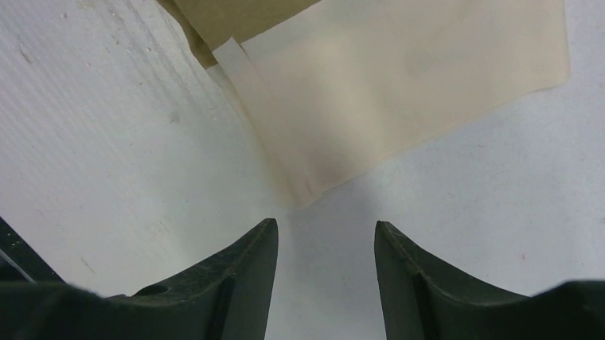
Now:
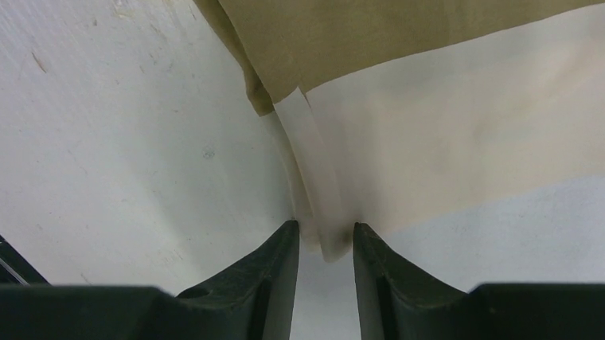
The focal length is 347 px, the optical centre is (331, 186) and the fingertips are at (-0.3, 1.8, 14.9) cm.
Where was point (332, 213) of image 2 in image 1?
[293, 162]
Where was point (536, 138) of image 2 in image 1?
[466, 61]
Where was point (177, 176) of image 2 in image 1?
[151, 145]
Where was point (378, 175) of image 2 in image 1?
[328, 119]
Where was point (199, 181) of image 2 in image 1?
[170, 147]
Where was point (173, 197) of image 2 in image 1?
[151, 166]
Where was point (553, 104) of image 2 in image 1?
[471, 25]
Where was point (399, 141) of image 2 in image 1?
[338, 81]
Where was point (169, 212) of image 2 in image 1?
[149, 183]
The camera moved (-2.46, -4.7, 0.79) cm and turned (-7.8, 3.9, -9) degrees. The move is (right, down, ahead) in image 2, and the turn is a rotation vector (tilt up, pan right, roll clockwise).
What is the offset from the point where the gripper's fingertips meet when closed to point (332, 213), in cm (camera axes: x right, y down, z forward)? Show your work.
In image 1: (293, 162)
Lens distortion: small
Corrected for the turn = (293, 162) rotated by (7.8, -3.9, 9) degrees = (276, 106)
Disparity in y = 106 − 213 = -107 px
Pixels from centre = 106 − 186 = -80 px
Depth = (focal length × move down − pixels from centre × move ahead) / disparity = (347 × (-4.7) − (-80) × 0.79) / (-107) = (-1630.9 − (-63.2)) / (-107) = -1567.7 / (-107) = 14.7 cm
Right of the camera = (x − centre x) × depth / focal length = (332 − 331) × 14.7 / 347 = 0.0 cm
Down from the camera = (y − centre y) × depth / focal length = (213 − 186) × 14.7 / 347 = 1.1 cm
From the fingertips = (right, down, depth) − fingertips = (0.0, 1.1, 14.7) − (-0.3, 1.8, 14.9) = (0.3, -0.7, -0.2) cm
Would the fingertips close on that exact spot? yes
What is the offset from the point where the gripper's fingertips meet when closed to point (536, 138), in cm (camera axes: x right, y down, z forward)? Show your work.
In image 1: (466, 61)
Lens distortion: small
Corrected for the turn = (466, 61) rotated by (7.8, -3.9, 9) degrees = (468, 31)
Disparity in y = 31 − 138 = -107 px
Pixels from centre = 31 − 186 = -155 px
Depth = (focal length × move down − pixels from centre × move ahead) / disparity = (347 × (-4.7) − (-155) × 0.79) / (-107) = (-1630.9 − (-122.45)) / (-107) = -1508.45 / (-107) = 14.1 cm
Right of the camera = (x − centre x) × depth / focal length = (536 − 331) × 14.1 / 347 = 8.3 cm
Down from the camera = (y − centre y) × depth / focal length = (138 − 186) × 14.1 / 347 = -2.0 cm
From the fingertips = (right, down, depth) − fingertips = (8.3, -2.0, 14.1) − (-0.3, 1.8, 14.9) = (8.6, -3.8, -0.8) cm
Would the fingertips close on that exact spot? no
